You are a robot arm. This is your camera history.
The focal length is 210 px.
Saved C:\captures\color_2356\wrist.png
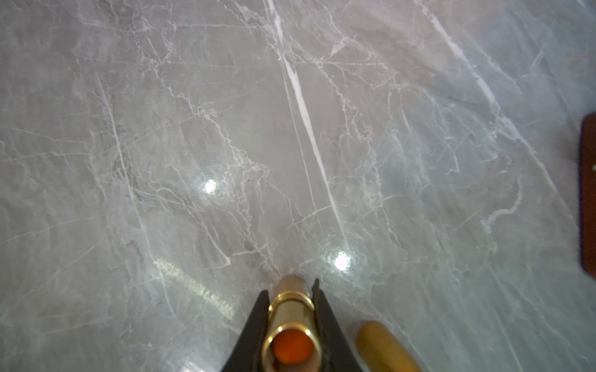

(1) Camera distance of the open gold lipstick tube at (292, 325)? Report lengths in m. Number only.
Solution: 0.058
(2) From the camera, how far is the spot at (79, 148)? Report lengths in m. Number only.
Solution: 0.129
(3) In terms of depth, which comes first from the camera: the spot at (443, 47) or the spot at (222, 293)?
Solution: spot at (222, 293)
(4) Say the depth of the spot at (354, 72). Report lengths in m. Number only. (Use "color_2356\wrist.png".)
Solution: 0.146
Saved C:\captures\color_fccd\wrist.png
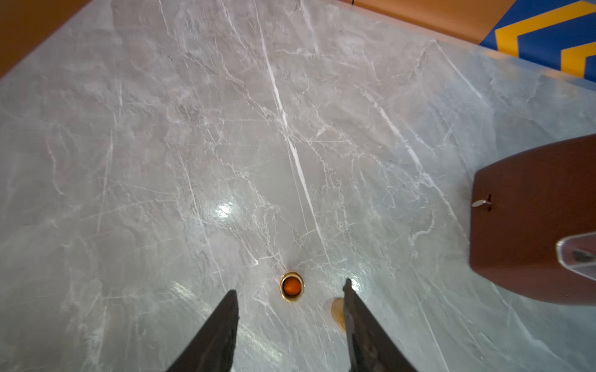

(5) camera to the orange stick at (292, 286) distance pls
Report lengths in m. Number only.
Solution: 0.142
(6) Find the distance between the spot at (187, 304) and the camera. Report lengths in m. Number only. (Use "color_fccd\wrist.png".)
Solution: 0.191
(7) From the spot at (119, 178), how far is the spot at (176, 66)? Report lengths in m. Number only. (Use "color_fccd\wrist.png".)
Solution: 0.157
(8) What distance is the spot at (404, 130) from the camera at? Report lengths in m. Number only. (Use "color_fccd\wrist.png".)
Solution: 0.245
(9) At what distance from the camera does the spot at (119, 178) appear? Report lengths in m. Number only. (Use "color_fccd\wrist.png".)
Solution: 0.233
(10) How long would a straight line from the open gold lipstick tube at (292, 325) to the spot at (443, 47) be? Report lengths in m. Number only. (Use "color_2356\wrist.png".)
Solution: 0.195
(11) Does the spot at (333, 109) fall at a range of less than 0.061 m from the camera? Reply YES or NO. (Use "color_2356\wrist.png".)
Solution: NO
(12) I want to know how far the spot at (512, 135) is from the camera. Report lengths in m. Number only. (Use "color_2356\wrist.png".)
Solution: 0.138
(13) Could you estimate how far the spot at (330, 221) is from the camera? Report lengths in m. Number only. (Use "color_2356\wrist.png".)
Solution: 0.122
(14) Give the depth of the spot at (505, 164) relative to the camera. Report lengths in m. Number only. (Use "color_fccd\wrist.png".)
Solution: 0.193
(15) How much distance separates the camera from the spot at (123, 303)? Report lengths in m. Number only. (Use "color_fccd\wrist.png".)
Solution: 0.193
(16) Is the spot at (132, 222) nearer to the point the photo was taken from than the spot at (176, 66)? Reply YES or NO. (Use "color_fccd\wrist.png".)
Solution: YES
